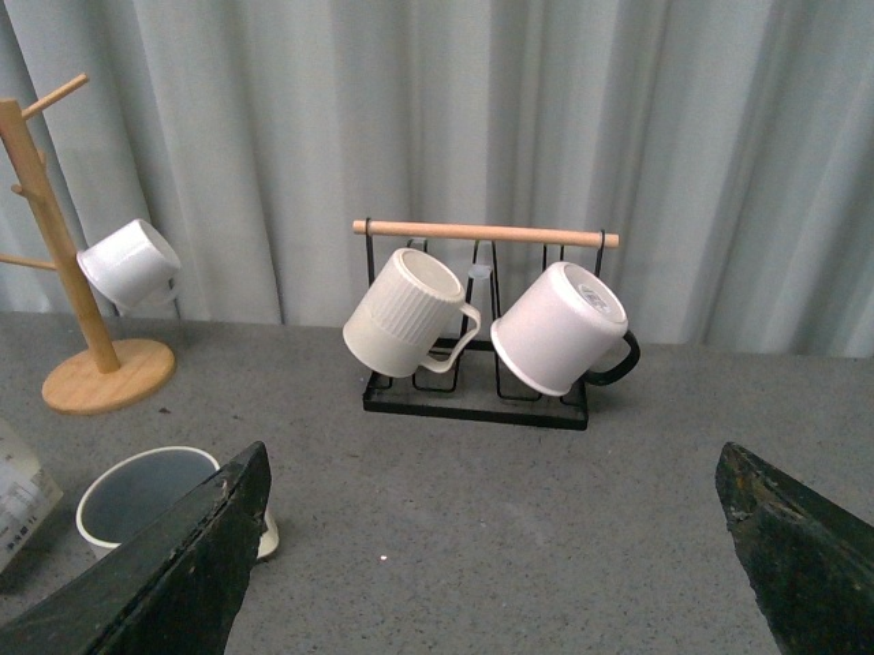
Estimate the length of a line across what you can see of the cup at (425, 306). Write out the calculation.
Physical span ≈ 11.6 cm
Opposite edges: (381, 373), (450, 270)
Span in pixels = √((450 − 381)² + (373 − 270)²) = 124 px
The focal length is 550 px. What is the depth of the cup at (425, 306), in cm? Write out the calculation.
Distance = focal length × physical span / span in pixels = 550 × 11.6 / 124 = 51.5 cm
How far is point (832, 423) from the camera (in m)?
0.542
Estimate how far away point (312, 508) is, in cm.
44.8
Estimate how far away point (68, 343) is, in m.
0.672
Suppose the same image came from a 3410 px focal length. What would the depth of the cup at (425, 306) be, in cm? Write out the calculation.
Distance = focal length × physical span / span in pixels = 3410 × 11.6 / 124 = 319.0 cm
